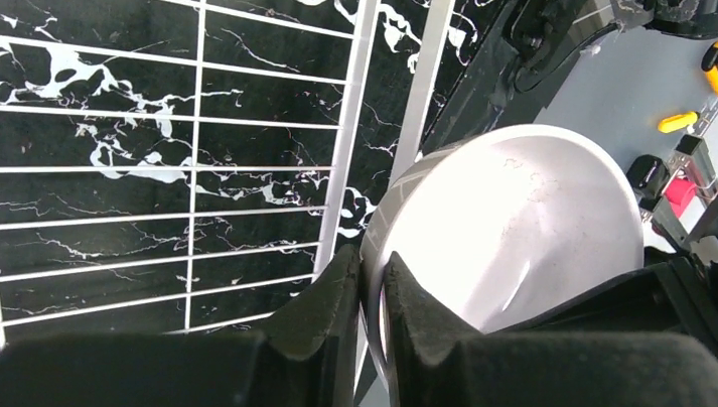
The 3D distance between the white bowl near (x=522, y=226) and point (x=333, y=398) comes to 13 centimetres.
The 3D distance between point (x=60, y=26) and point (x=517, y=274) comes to 24 centimetres.
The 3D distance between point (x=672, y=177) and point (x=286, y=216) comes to 72 centimetres.
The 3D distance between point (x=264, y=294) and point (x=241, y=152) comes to 12 centimetres.
